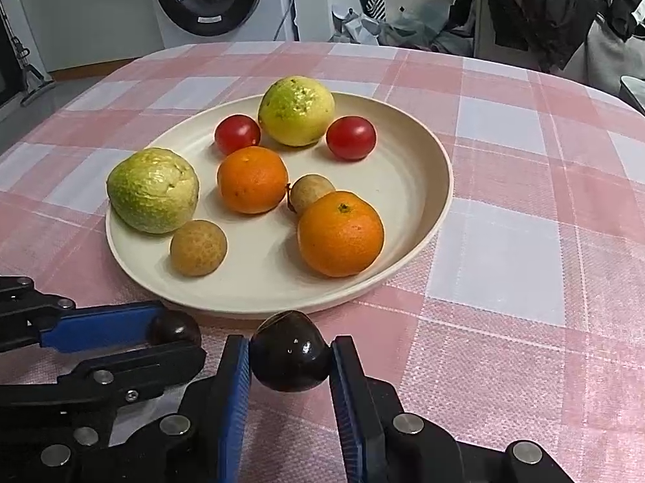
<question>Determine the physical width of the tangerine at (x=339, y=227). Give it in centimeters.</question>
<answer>About 4.2 cm.</answer>
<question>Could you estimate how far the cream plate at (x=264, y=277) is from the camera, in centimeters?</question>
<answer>About 21.2 cm.</answer>
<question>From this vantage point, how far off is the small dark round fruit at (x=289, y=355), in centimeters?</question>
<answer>About 12.4 cm.</answer>
